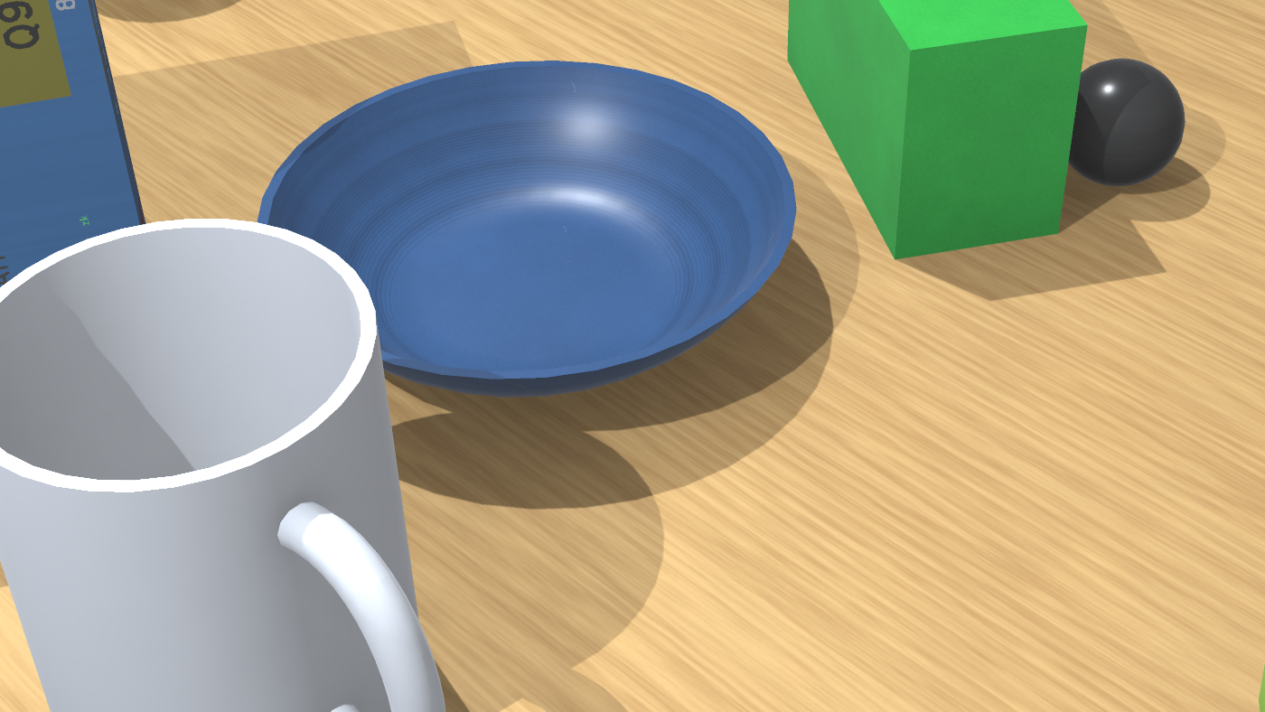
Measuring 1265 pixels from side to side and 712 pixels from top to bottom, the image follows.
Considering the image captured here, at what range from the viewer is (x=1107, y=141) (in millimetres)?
562

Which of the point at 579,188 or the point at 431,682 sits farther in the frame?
the point at 579,188

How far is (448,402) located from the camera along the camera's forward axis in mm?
519

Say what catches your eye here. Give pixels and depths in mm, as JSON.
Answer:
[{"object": "ball", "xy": [1125, 123], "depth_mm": 559}, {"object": "block", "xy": [946, 111], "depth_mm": 532}]

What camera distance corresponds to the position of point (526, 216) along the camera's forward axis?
1.885 ft

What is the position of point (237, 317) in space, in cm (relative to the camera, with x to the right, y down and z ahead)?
(-8.5, -0.8, 42.3)

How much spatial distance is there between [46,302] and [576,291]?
17.8 centimetres

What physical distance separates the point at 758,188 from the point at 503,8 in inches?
6.56

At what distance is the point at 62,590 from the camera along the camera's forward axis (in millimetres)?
370

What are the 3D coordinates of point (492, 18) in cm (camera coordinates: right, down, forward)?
(-4.7, -11.4, 66.9)

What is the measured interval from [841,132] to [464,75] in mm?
114

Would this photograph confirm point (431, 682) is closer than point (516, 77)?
Yes

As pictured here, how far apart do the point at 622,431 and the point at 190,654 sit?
0.525 ft

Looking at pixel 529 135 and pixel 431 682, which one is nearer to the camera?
pixel 431 682

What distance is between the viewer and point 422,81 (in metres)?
0.578

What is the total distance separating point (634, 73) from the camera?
57.9cm

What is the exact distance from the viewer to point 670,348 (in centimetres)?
48.4

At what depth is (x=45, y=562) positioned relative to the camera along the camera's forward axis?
0.367 metres
